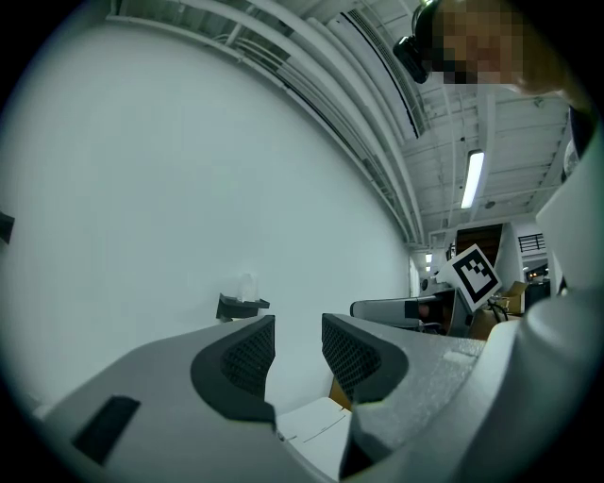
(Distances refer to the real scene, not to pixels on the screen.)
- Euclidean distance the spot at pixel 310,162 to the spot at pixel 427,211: 3.1 metres
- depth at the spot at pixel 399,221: 2.5 metres
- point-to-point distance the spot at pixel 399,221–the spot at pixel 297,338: 2.8 metres
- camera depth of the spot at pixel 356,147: 1.4 metres
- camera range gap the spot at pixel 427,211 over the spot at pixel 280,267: 1.8 metres
